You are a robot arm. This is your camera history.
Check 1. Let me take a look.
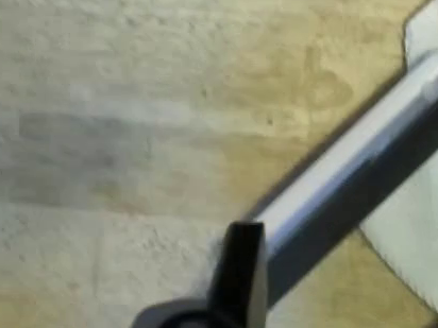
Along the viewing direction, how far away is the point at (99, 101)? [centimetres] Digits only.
50.4
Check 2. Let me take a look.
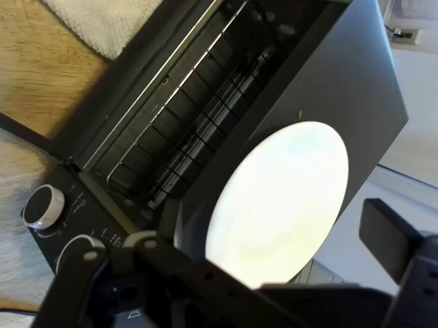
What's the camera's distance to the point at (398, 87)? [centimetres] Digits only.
36.0
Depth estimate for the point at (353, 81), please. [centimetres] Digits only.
30.8
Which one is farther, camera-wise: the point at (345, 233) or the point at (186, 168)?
point at (345, 233)
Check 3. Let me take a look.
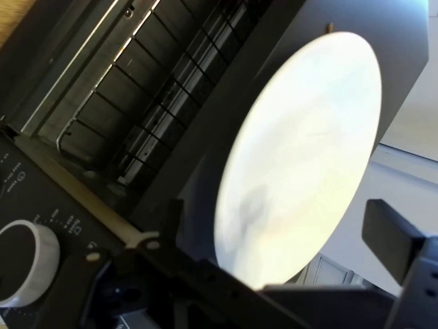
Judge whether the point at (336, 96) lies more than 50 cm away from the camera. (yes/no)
no
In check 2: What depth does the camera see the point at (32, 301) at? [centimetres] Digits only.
42.0
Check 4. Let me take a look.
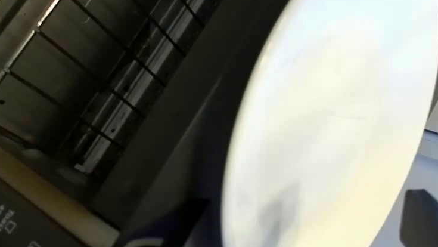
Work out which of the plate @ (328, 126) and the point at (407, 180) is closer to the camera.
plate @ (328, 126)
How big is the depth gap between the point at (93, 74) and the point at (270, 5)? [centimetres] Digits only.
14.6
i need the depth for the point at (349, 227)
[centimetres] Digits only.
22.2
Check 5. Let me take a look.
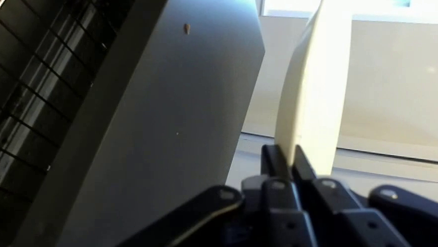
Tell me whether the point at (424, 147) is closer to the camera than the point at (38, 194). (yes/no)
no
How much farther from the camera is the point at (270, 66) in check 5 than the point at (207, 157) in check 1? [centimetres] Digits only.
71.7
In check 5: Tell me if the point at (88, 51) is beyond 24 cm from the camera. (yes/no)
yes
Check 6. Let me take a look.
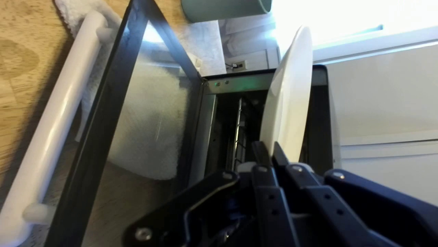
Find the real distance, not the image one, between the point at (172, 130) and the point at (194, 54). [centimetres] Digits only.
16.8
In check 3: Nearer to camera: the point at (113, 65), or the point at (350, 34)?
point at (350, 34)
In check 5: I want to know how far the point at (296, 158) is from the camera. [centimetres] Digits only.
15.2
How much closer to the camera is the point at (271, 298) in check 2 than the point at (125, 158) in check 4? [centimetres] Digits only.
6.8
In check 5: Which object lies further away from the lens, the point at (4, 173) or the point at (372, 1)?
point at (372, 1)
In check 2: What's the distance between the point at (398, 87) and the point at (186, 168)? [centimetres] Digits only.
25.6
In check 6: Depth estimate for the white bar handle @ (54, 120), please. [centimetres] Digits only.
19.1
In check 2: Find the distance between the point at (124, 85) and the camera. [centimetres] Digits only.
35.8
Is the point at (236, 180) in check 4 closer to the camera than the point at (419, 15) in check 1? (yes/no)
yes
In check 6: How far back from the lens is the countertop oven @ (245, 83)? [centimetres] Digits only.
37.8
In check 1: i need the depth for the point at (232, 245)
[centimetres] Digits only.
14.4
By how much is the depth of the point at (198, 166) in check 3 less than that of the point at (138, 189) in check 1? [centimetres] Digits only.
35.1
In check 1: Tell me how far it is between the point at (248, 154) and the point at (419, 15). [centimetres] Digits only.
14.5
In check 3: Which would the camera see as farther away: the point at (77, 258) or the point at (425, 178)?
point at (425, 178)
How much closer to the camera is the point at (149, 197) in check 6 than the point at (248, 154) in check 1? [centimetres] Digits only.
21.7
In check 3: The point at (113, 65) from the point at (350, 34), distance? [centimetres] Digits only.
19.5
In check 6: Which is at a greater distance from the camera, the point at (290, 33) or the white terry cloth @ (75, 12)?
point at (290, 33)
